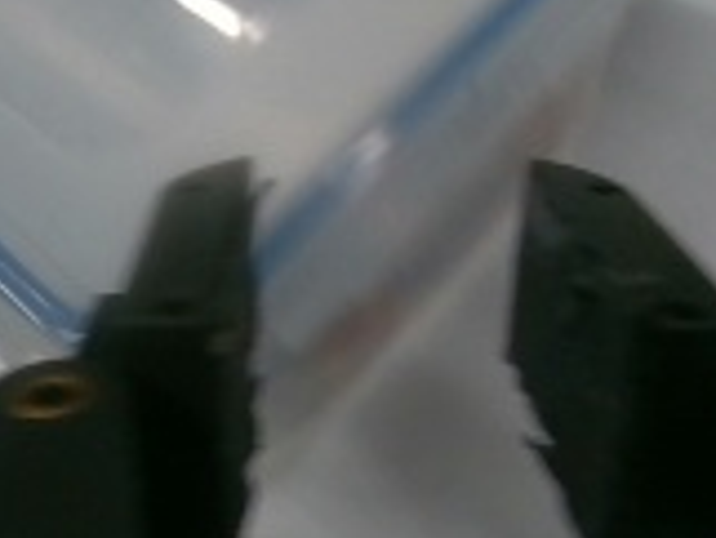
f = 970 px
Q1. The point at x=638, y=429 is how far from the camera? In inches, please.
A1. around 3.2 inches

Q2. Can you measure the point at x=37, y=46 to the point at x=638, y=429? In inches, please.
A2. around 4.2 inches

Q3. Which one is less deep in the scene, the point at x=126, y=424 or the point at x=184, y=55?
A3. the point at x=126, y=424

Q4. Say how far the point at x=353, y=482 is from the point at x=184, y=55. In inches, please.
A4. around 3.1 inches

Q5. Find the depth of the point at x=309, y=131. In inches, please.
A5. around 5.3 inches

Q6. Which sits in front relative to the camera, the point at x=37, y=46 or the point at x=353, y=482?
A6. the point at x=37, y=46

Q7. From the camera, how far is the point at x=60, y=233? In inches, please.
A7. around 5.1 inches

Q8. If I drew a straight line from the point at x=60, y=233 to the point at x=309, y=131, how long would it be? In inches, please.
A8. around 1.5 inches

